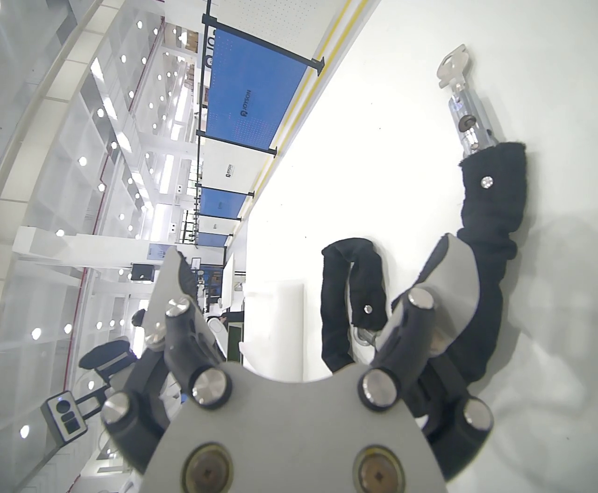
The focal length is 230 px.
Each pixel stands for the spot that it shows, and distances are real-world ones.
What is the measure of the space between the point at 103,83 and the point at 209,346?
601.4cm

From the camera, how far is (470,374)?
4.90 inches

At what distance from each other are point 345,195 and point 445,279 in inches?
8.49

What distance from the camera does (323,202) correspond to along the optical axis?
1.123 ft

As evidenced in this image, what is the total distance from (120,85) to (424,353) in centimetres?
648.4

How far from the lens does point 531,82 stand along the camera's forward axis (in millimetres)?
123

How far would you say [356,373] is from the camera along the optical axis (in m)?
0.062

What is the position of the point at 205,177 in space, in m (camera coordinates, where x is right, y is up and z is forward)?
(-1.768, 1.158, 4.250)

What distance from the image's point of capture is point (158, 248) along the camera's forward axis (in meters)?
5.412

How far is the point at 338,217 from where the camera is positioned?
0.301m

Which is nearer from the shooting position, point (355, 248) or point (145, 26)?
point (355, 248)

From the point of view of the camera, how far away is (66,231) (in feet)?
14.374

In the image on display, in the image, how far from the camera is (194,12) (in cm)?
366.9

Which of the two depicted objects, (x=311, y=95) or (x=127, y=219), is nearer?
(x=311, y=95)

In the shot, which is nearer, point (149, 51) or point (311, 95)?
point (311, 95)

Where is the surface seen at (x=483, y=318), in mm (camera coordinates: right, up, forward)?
(106, -46, 123)

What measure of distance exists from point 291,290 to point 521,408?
28.5 centimetres
